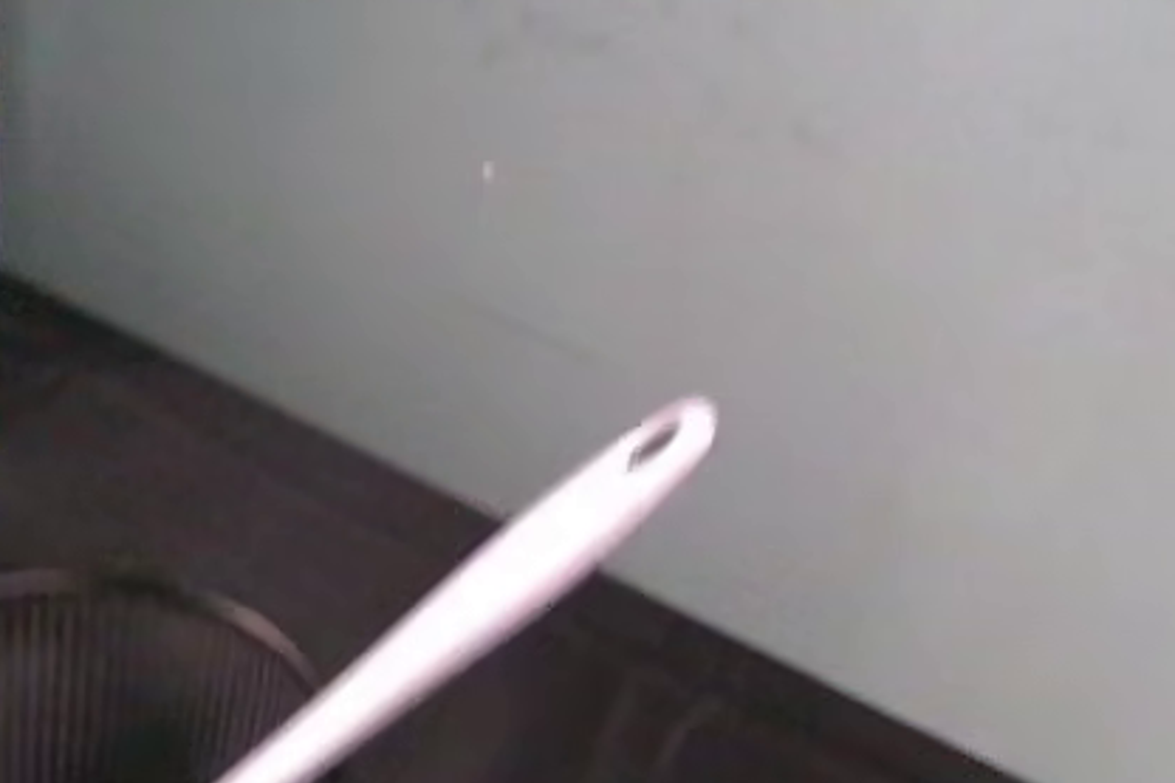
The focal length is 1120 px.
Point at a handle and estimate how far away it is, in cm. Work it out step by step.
Location: (588, 515)
Opposite edges: (398, 619), (447, 678)
Size in the image = sqrt((447 - 398)**2 + (678 - 619)**2) = 77 px
Real size ~ 1.3 cm
Depth = focal length * real size / size in the image = 1120 * 1.3 / 77 = 18.9 cm
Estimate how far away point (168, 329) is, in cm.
87.7
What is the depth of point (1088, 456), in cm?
66.9
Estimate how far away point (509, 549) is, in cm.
17.9
